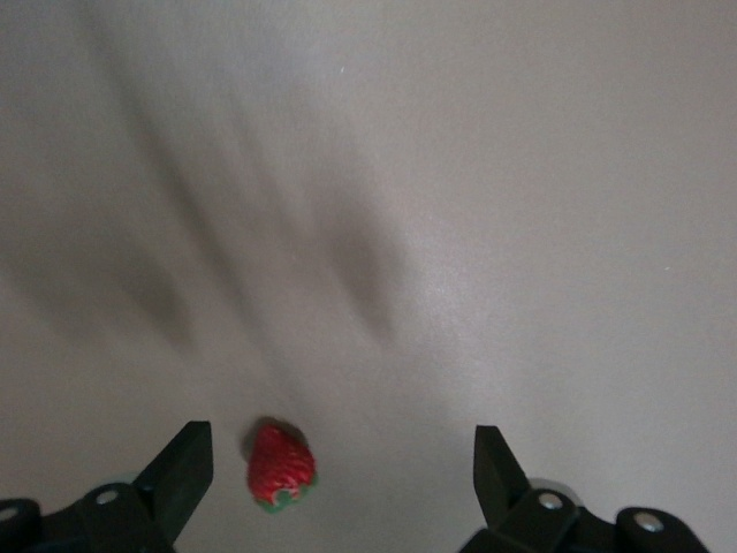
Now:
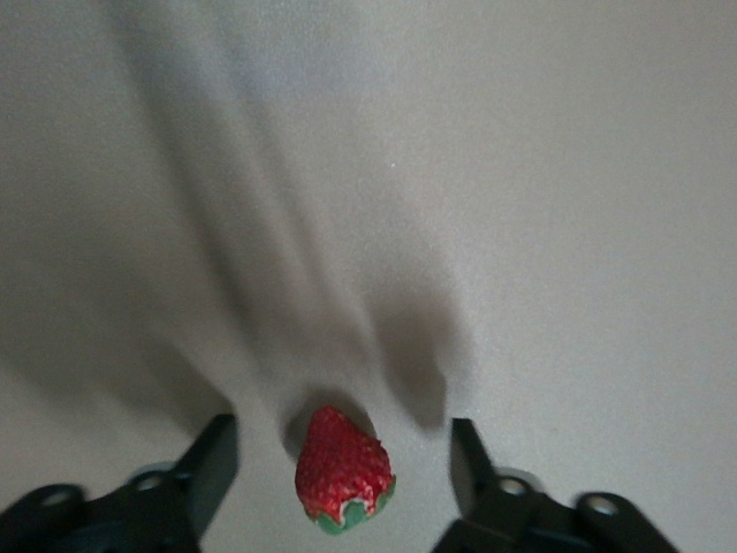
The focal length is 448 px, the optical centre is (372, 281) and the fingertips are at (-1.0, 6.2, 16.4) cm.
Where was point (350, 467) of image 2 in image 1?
[279, 468]
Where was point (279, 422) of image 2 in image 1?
[234, 439]
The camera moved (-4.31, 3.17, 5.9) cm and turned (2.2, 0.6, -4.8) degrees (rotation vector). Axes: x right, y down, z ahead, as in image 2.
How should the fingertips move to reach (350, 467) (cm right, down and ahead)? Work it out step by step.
In image 1: (279, 468)
Lens distortion: small
Corrected for the turn = (279, 468) rotated by (-2.2, -0.6, 4.8) degrees = (256, 480)
Parallax in x = 256 - 350 = -94 px
Pixels from centre = 256 - 372 = -116 px
Depth = (focal length * move right - pixels from centre * move ahead) / parallax = (448 * (-4.31) - (-116) * 5.9) / (-94) = (-1930.88 - (-684.4)) / (-94) = -1246.48 / (-94) = 13.3 cm
Right of the camera = (x - centre x) * depth / focal length = (350 - 372) * 13.3 / 448 = -0.7 cm
Down from the camera = (y - centre y) * depth / focal length = (467 - 281) * 13.3 / 448 = 5.5 cm
From the fingertips = (right, down, depth) - fingertips = (-0.7, 5.5, 13.3) - (-1.0, 6.2, 16.4) = (0.3, -0.7, -3.1) cm
Between the fingers? maybe
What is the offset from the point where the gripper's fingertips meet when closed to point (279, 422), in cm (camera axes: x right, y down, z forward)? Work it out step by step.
In image 1: (234, 439)
Lens distortion: small
Corrected for the turn = (234, 439) rotated by (-2.2, -0.6, 4.8) degrees = (213, 447)
Parallax in x = 213 - 279 = -66 px
Pixels from centre = 213 - 372 = -159 px
Depth = (focal length * move right - pixels from centre * move ahead) / parallax = (448 * (-4.31) - (-159) * 5.9) / (-66) = (-1930.88 - (-938.1)) / (-66) = -992.78 / (-66) = 15.0 cm
Right of the camera = (x - centre x) * depth / focal length = (279 - 372) * 15.0 / 448 = -3.1 cm
Down from the camera = (y - centre y) * depth / focal length = (422 - 281) * 15.0 / 448 = 4.7 cm
From the fingertips = (right, down, depth) - fingertips = (-3.1, 4.7, 15.0) - (-1.0, 6.2, 16.4) = (-2.1, -1.5, -1.4) cm
Between the fingers? maybe
